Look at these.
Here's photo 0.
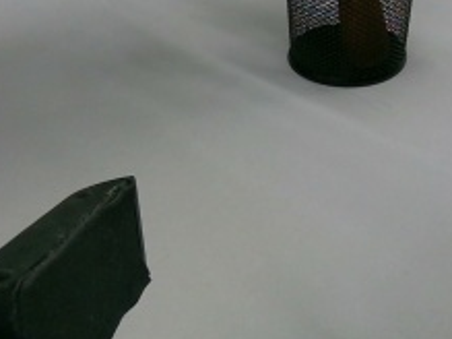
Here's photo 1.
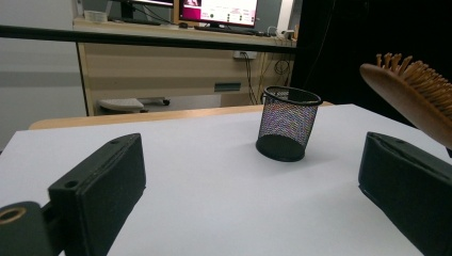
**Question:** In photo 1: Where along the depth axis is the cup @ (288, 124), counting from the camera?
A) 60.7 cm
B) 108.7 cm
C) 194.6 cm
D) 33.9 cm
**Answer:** D

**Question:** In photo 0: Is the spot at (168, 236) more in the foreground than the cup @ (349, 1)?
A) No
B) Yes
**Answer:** B

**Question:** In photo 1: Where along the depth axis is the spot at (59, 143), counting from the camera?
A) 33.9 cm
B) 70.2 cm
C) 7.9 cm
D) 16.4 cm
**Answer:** A

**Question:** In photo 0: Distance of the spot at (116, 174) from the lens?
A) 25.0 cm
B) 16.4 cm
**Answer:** A

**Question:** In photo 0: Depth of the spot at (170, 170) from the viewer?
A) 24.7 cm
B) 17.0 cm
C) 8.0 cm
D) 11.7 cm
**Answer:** A

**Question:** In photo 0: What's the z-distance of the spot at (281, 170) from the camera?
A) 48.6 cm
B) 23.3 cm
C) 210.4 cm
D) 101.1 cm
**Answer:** B

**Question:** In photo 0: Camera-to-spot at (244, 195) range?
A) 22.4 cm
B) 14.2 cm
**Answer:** A

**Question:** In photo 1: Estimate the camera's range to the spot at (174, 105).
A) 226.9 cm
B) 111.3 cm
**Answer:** A

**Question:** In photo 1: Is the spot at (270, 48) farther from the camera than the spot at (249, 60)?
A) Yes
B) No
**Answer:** B

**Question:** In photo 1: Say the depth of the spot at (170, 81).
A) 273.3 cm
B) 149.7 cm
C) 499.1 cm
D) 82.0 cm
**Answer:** B

